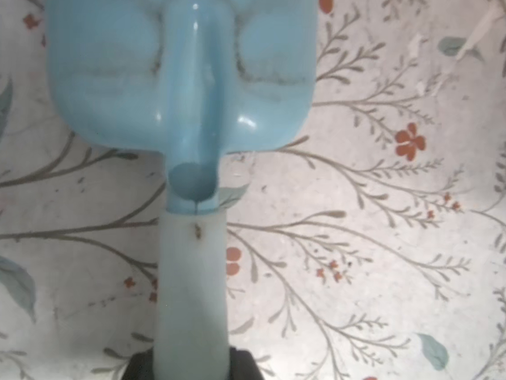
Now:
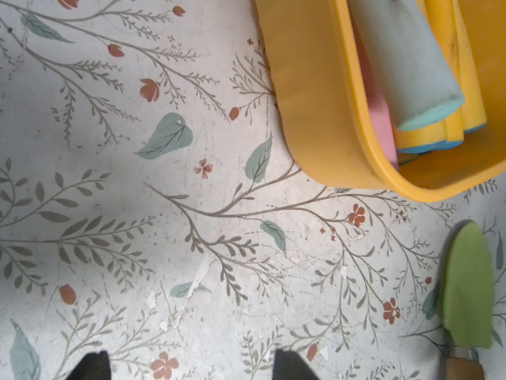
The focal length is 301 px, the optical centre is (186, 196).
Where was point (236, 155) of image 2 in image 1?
out of view
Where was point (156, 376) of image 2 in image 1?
[398, 151]
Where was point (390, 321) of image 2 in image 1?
out of view
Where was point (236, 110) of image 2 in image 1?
out of view
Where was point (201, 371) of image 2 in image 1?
[448, 167]
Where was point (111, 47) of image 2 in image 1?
out of view
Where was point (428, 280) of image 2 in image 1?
out of view
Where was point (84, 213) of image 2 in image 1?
out of view
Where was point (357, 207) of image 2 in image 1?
out of view
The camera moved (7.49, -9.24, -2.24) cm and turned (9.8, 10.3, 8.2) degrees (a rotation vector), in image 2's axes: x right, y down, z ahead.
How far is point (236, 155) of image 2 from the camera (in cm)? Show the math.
In image 1: out of view, so can't triangulate
Depth by eye ≈ 17.9 cm
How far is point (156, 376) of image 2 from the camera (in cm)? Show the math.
In image 1: (398, 151)
Lens distortion: small, but non-square pixels can throw off triangulation
Depth by eye ≈ 15.6 cm
